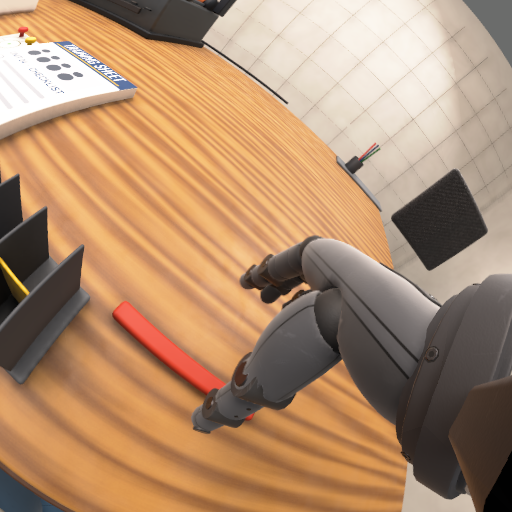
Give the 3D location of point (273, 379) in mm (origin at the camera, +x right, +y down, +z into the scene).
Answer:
(7, 48, 89)

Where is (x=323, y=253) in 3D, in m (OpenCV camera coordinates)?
(0.030, -0.001, 0.109)

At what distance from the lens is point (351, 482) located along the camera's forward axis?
0.251 m

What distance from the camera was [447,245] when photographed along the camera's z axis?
1.194m

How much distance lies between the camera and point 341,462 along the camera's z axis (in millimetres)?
265

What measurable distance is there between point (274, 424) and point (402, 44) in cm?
242.3

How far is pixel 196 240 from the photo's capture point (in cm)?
32.9

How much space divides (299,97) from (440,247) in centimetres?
160.4

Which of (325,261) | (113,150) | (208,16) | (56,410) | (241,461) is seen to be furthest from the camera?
(208,16)

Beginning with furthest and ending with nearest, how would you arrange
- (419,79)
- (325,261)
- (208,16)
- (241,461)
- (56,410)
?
(419,79), (208,16), (241,461), (56,410), (325,261)

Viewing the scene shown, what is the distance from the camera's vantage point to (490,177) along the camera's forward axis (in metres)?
1.565

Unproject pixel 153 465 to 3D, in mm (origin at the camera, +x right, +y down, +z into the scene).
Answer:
(-90, 184, 152)

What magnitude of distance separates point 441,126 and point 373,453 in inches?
92.71

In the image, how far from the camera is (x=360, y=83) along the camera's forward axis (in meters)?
1.582

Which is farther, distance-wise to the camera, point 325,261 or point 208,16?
point 208,16

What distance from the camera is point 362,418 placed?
34.1 cm

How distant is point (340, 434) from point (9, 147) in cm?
61.8

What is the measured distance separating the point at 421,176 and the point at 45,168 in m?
2.494

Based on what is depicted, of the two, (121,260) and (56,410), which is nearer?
(56,410)

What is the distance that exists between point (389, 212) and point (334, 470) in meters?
2.378

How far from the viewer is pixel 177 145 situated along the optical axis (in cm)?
41.4

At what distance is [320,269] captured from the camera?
0.103 meters

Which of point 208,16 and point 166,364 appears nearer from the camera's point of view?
point 166,364
